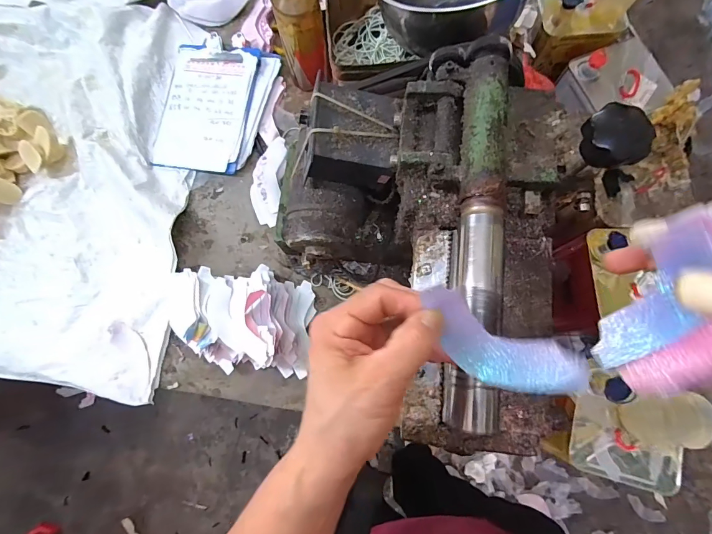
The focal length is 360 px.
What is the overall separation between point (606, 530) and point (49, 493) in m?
1.707

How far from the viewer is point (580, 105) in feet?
3.493

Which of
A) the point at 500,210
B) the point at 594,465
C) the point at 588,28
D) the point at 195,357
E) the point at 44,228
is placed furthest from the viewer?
the point at 588,28

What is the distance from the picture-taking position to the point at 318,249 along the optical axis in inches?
16.32

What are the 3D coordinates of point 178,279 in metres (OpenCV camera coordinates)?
(-0.257, 0.018, 0.527)

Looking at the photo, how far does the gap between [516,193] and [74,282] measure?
0.625 metres

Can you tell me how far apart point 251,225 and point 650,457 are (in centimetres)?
96.0

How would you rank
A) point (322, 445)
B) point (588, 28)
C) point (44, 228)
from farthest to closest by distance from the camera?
point (588, 28), point (44, 228), point (322, 445)

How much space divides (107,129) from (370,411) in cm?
65.7

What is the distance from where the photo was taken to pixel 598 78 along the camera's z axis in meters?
1.039

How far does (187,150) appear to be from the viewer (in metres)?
0.592

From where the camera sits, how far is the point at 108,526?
112.1cm

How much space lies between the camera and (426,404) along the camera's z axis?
0.300 metres

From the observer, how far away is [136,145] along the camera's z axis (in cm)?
59.0

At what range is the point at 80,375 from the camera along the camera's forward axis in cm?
52.9

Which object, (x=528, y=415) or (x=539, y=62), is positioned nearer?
(x=528, y=415)

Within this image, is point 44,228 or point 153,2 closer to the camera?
point 44,228

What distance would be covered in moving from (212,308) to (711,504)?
151.4 cm

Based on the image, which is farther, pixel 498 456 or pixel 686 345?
pixel 498 456

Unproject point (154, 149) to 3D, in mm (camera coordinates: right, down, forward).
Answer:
(-332, -194, 600)

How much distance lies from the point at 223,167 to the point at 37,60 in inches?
16.03

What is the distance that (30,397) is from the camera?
45.80 inches

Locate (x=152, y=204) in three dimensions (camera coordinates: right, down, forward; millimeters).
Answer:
(-300, -92, 536)
